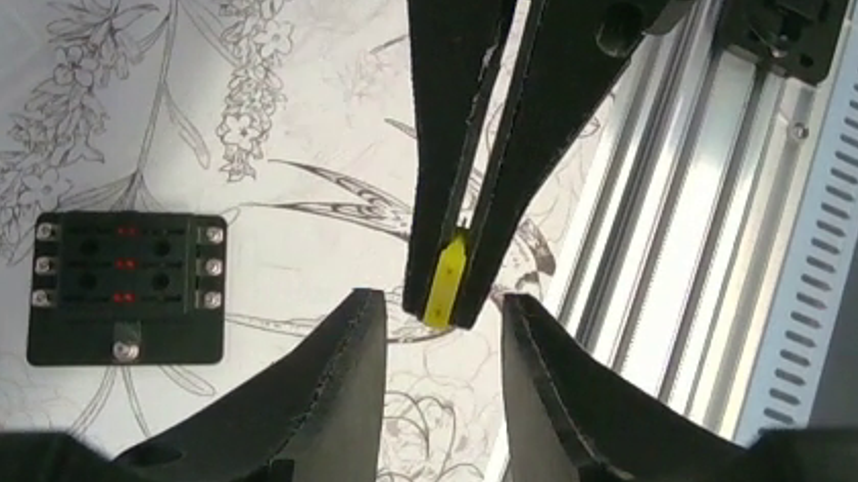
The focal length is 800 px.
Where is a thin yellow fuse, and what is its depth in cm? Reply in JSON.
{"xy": [452, 264], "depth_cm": 15.9}
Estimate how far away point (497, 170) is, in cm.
15.1
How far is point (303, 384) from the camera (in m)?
0.097
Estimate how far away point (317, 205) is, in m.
0.398
